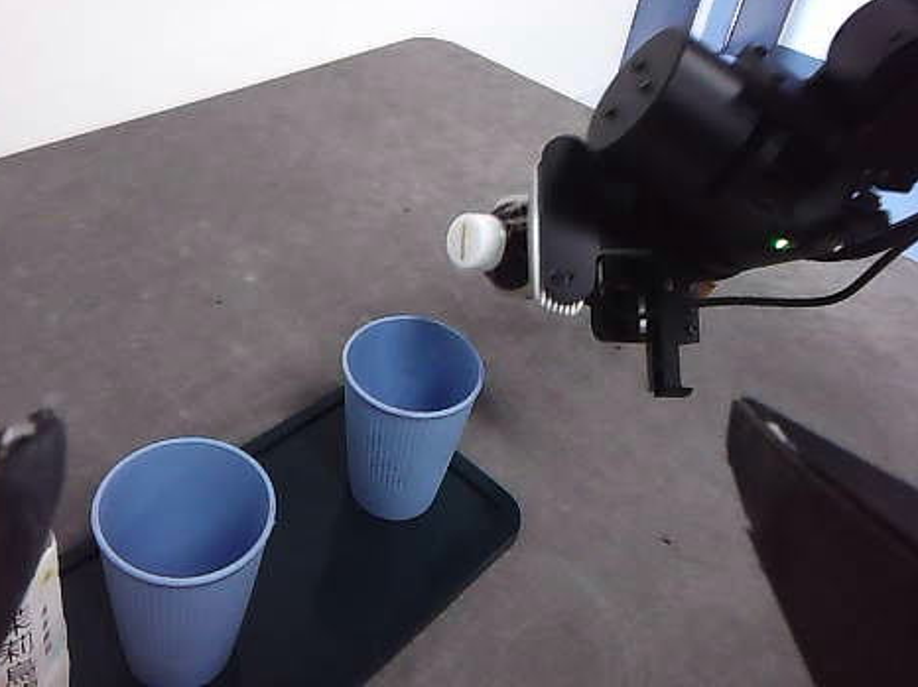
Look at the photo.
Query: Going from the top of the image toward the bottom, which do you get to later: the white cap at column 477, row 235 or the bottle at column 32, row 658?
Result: the bottle
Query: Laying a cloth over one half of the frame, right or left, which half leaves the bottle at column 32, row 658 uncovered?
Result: right
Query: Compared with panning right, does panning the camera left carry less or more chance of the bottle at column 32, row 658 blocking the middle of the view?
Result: more
